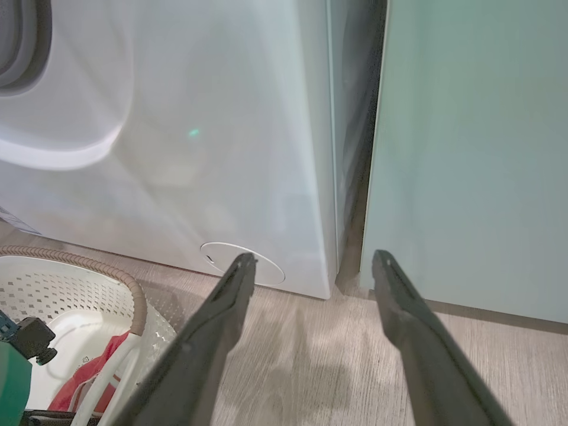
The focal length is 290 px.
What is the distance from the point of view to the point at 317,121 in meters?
0.167

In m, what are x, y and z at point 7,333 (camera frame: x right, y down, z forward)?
(-0.238, 0.104, 0.257)

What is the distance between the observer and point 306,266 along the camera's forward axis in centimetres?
32.1

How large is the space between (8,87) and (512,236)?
0.425 m

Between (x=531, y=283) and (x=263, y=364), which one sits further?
(x=263, y=364)

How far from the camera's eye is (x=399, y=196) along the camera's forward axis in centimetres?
19.3

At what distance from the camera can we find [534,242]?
0.189m

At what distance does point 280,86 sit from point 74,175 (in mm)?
262

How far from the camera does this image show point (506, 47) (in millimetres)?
106

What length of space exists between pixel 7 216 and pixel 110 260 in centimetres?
18.8

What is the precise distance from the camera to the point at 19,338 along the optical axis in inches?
10.10

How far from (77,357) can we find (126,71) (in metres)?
0.426

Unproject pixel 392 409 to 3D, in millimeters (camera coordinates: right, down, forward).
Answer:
(128, 233, 327)

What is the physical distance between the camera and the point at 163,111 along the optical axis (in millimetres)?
190

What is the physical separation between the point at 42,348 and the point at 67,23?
0.268m

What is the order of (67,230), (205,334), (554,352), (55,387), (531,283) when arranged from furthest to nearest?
(67,230) → (55,387) → (554,352) → (531,283) → (205,334)

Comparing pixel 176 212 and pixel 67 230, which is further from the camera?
pixel 67 230

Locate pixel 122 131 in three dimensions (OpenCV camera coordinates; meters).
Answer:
(-0.119, -0.060, 0.221)

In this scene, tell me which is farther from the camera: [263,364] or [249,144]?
[263,364]

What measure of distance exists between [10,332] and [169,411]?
0.992 ft

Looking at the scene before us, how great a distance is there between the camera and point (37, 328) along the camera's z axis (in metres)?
0.269

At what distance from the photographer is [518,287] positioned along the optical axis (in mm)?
242

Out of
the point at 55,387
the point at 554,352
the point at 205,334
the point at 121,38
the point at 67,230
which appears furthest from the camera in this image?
the point at 67,230
